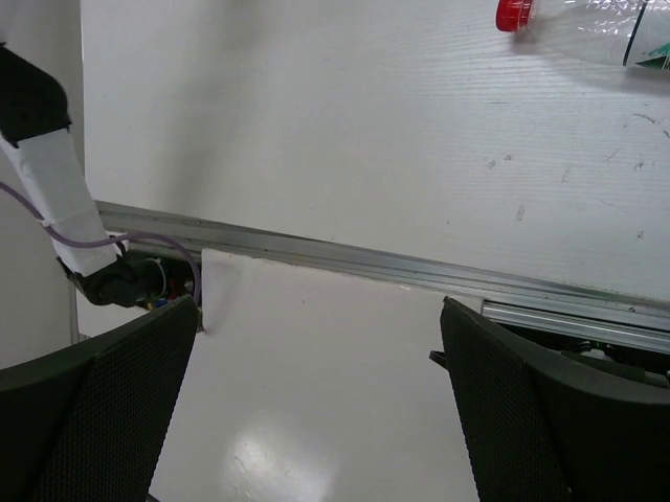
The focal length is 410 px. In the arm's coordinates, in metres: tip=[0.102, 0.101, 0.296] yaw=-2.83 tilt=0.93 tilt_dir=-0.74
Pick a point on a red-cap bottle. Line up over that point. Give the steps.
Red-cap bottle: pixel (592, 25)
Spot straight below the gripper: (496, 247)
Offset right in the picture ≈ 0.067 m
Offset up in the picture ≈ 0.166 m
Picture right, in the arm's axes = (cos(yaw), sin(yaw)) = (cos(-2.83), sin(-2.83)) = (-0.952, -0.307)
Picture up, in the arm's axes = (-sin(yaw), cos(yaw)) = (0.307, -0.952)
Move = offset right × picture right + offset up × picture up = 0.067 × (-0.952, -0.307) + 0.166 × (0.307, -0.952) = (-0.013, -0.179) m
Goal = tip + move = (0.102, 0.101) + (-0.013, -0.179) = (0.089, -0.078) m
Length of the move = √((-0.013)² + (-0.179)²) = 0.179 m
Already lined up (within 0.02 m)? 0.179 ≥ 0.02, so no
